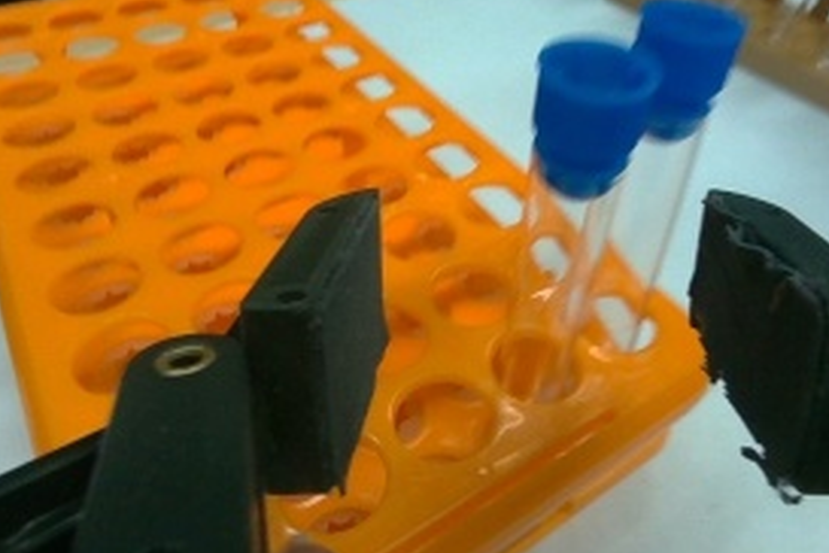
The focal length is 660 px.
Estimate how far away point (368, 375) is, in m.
0.090
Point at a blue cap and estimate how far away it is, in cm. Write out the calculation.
Pixel: (599, 80)
Endpoints: (558, 192), (608, 42)
Span in pixels = √((608 − 558)² + (192 − 42)²) = 158 px
True span ≈ 2.2 cm
Depth = focal length × true span / span in pixels = 660 × 2.2 / 158 = 9.2 cm
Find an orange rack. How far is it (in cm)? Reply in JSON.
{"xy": [183, 104], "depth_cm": 19.6}
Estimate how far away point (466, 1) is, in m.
0.379
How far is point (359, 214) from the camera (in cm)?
9.4
